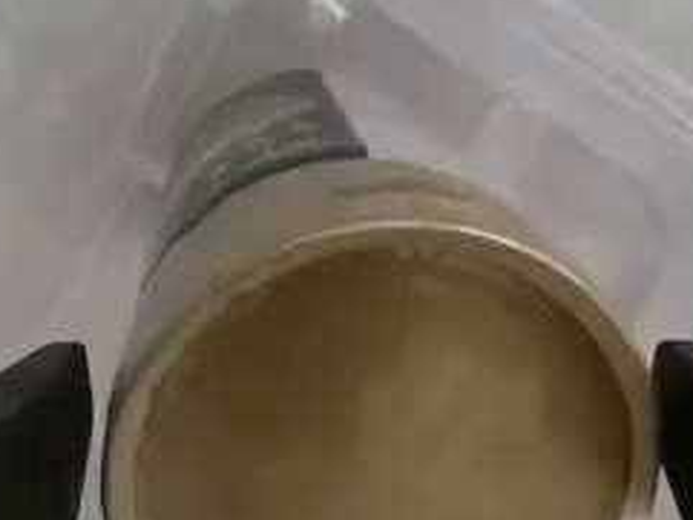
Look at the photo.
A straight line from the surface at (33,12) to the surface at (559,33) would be eleven centimetres long.
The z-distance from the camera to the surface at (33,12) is nineteen centimetres.
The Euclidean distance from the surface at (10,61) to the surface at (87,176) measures three centimetres.
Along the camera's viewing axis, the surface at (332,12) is twenty centimetres out.
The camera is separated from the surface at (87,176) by twenty centimetres.
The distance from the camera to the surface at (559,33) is twenty centimetres.
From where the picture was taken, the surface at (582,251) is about twenty-two centimetres away.
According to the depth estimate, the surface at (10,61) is nineteen centimetres from the camera.
